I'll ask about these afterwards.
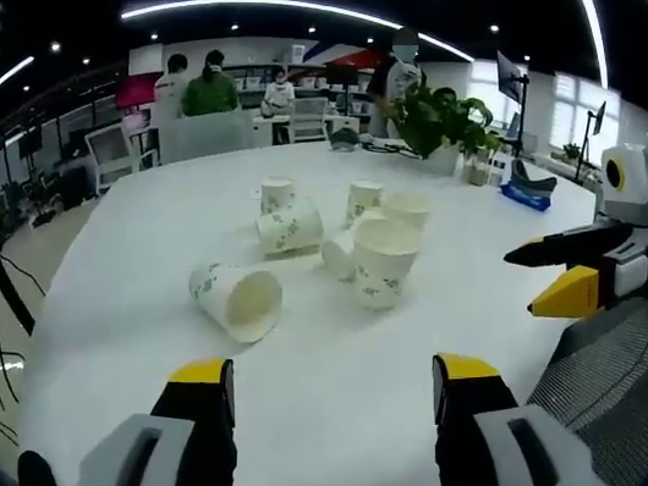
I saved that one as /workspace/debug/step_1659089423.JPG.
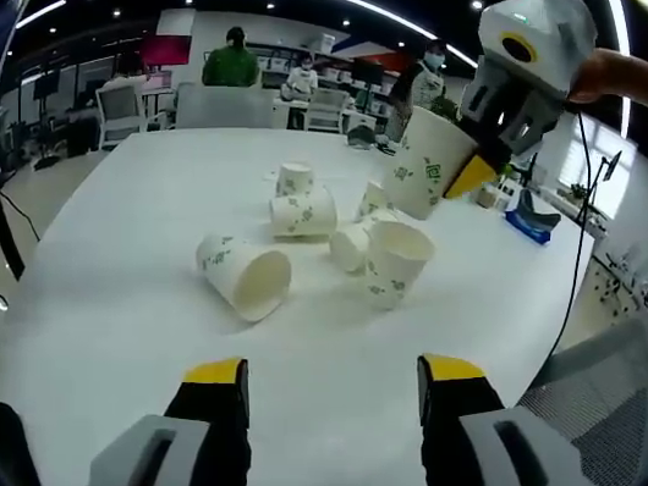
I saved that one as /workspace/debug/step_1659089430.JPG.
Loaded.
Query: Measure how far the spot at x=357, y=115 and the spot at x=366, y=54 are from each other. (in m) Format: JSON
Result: {"value_m": 2.912}
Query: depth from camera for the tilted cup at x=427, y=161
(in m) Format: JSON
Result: {"value_m": 0.190}
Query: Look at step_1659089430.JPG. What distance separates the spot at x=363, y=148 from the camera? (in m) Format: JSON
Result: {"value_m": 1.023}
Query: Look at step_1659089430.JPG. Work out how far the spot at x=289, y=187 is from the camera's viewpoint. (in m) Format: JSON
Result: {"value_m": 0.391}
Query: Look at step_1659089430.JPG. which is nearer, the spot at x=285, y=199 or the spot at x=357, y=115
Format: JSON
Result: {"value": "spot at x=285, y=199"}
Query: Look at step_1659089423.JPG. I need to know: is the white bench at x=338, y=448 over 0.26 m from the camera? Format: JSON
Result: {"value": false}
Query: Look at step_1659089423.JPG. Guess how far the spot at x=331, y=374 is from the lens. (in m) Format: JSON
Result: {"value_m": 0.210}
